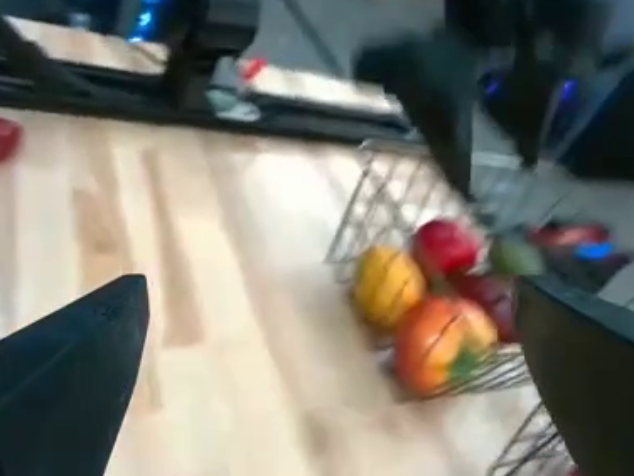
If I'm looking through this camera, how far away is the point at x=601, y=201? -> Looks like 323.5 centimeters.
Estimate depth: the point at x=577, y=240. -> About 183.5 centimeters.
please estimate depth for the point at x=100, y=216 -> 46.3 centimeters, roughly.
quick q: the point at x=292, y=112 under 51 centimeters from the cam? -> nope
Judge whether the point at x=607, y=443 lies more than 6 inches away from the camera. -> nope
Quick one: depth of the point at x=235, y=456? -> That's 36.5 centimeters.
